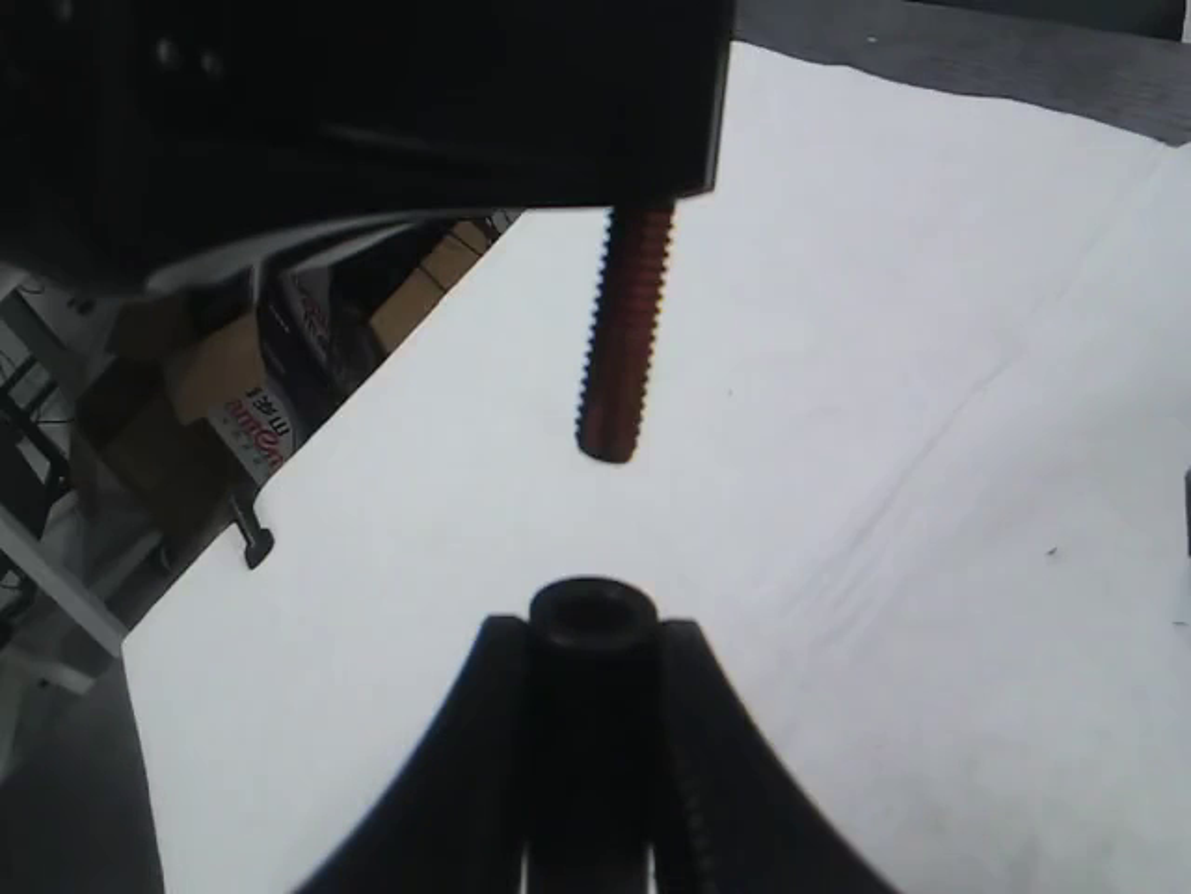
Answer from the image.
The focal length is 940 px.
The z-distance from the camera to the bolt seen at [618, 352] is 5 inches.
